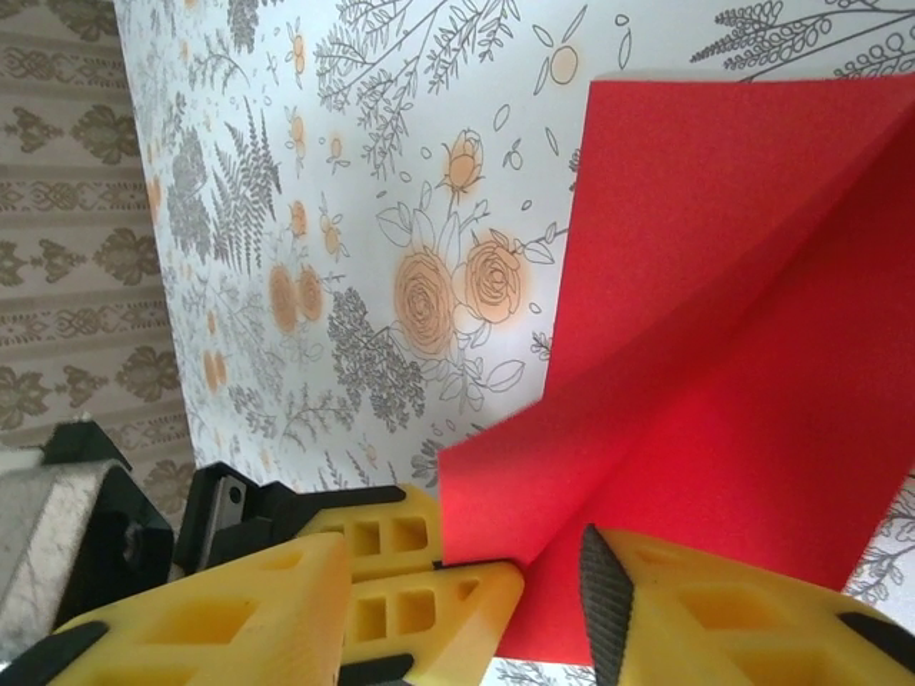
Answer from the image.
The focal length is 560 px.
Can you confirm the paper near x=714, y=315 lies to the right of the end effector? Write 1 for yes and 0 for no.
1

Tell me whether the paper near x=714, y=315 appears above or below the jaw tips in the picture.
above

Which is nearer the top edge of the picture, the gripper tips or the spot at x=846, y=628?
the gripper tips

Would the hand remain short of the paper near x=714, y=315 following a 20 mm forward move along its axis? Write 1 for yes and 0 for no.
1

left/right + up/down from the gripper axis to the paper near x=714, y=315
53 mm to the right, 27 mm up

